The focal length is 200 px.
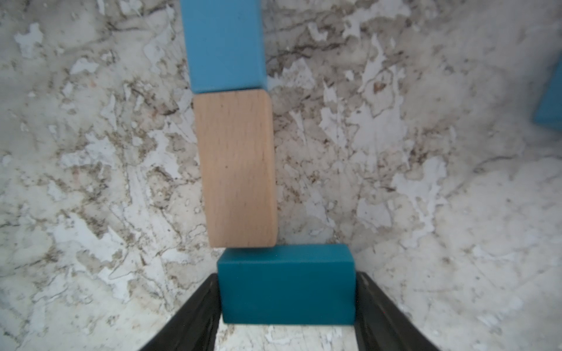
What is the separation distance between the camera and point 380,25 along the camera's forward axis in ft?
0.265

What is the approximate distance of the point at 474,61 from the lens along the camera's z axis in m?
0.080

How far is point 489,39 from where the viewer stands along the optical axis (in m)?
0.079

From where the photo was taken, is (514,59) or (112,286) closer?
(514,59)

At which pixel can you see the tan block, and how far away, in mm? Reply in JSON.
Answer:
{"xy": [239, 170], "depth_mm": 79}

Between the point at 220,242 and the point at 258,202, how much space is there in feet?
0.078

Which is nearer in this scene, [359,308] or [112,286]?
[359,308]

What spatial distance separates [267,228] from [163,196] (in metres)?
0.057

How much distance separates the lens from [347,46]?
8.3cm

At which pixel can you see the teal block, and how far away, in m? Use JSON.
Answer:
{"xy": [287, 286], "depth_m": 0.083}

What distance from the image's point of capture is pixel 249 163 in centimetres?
7.8

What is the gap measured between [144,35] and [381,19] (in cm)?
10.2

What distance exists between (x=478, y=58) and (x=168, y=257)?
16.5 cm

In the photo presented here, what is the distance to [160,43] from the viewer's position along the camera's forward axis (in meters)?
0.088

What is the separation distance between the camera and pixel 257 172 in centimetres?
7.9

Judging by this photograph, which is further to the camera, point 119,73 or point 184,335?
point 119,73

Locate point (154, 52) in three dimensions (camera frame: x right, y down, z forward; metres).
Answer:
(-0.057, -0.051, 0.088)

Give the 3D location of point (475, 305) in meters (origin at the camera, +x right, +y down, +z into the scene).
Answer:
(0.094, 0.060, 0.095)

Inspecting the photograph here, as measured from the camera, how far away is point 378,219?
0.092 m
